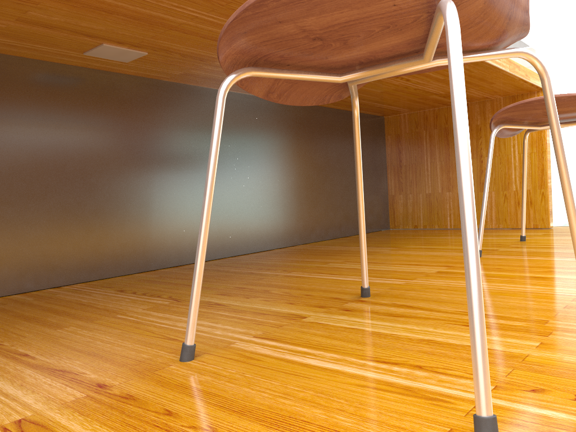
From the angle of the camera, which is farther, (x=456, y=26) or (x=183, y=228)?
(x=183, y=228)

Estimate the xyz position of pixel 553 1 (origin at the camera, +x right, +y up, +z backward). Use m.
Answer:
(3.80, 3.06, -7.13)

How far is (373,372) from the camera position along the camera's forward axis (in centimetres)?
53

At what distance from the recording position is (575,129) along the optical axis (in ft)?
6.68

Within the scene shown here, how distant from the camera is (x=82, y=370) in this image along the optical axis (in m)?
0.59

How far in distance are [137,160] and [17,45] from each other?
42 centimetres

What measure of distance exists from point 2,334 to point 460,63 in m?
0.77

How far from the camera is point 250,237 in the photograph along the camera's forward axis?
5.73ft

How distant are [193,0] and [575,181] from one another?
5.86ft

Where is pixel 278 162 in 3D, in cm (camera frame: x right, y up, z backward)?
(-3, 20, -187)

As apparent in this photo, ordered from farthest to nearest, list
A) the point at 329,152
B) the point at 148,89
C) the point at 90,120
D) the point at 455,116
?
the point at 329,152 → the point at 148,89 → the point at 90,120 → the point at 455,116

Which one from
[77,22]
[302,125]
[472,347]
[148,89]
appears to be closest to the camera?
[472,347]

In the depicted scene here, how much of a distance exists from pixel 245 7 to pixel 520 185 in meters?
1.85

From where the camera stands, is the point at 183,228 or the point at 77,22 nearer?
the point at 77,22

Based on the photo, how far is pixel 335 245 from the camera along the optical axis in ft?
6.10

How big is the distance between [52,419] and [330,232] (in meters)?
1.70

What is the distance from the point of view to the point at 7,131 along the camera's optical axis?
1155 mm

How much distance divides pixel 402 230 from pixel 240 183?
3.16ft

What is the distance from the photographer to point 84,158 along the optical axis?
4.24 ft

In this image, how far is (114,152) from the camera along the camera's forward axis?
1.36 meters

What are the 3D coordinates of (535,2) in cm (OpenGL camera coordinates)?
(352, 304, -711)

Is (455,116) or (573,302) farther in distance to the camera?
(573,302)

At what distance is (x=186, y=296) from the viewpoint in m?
1.02
